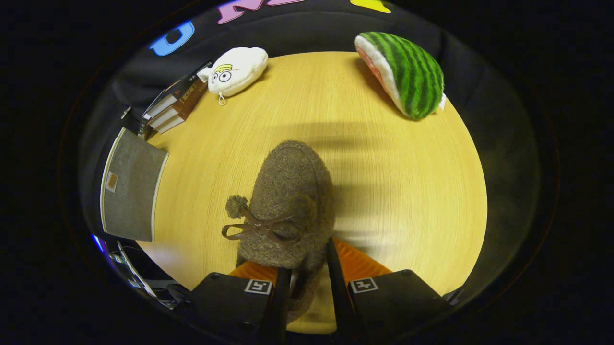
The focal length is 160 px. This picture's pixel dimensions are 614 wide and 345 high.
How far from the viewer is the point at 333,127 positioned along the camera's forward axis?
209 millimetres

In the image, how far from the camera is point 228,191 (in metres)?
0.205

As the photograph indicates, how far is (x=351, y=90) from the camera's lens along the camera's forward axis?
234mm

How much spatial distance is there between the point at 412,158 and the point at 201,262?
0.360 m

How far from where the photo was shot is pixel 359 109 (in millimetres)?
214

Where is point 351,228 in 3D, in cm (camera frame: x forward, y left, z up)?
(15.7, -4.2, -6.1)

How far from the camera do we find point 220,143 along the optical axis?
0.814ft

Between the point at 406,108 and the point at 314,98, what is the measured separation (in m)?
0.153

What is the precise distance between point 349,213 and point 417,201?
8.3 centimetres

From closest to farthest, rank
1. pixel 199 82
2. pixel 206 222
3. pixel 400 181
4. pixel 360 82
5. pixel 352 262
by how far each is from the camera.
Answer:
pixel 352 262, pixel 400 181, pixel 206 222, pixel 360 82, pixel 199 82

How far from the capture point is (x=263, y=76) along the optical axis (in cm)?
32.2

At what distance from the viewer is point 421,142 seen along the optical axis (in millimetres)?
175

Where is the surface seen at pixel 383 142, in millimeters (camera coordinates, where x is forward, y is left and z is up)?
(187, -94, 55)

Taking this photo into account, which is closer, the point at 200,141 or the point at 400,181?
the point at 400,181

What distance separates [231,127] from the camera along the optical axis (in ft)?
0.847

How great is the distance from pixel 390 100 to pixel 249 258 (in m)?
0.306

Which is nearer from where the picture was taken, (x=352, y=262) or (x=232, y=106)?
(x=352, y=262)

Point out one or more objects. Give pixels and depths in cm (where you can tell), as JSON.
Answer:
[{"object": "brown fuzzy shoe", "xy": [292, 191]}, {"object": "watermelon-slice plush", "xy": [405, 72]}, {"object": "round wooden table", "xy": [407, 191], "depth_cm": 15.8}, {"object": "grey fabric storage box", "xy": [129, 191]}, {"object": "white plush toy", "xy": [237, 71], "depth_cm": 24.0}]
